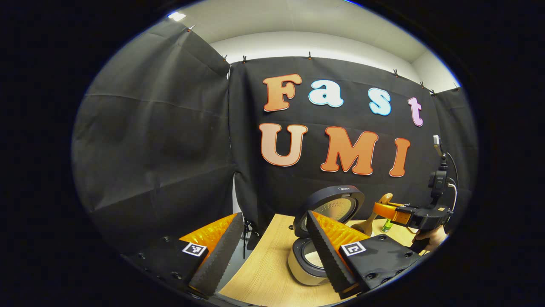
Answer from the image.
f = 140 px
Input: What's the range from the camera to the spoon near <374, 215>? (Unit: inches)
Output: 9.5 in
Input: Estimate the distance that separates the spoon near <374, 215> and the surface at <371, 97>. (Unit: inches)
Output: 35.2 in
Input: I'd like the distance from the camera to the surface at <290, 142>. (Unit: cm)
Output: 89.2 cm
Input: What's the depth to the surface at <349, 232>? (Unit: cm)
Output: 8.7 cm
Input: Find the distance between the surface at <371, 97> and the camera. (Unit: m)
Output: 0.690 m
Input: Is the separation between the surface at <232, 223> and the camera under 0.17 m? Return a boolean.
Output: true
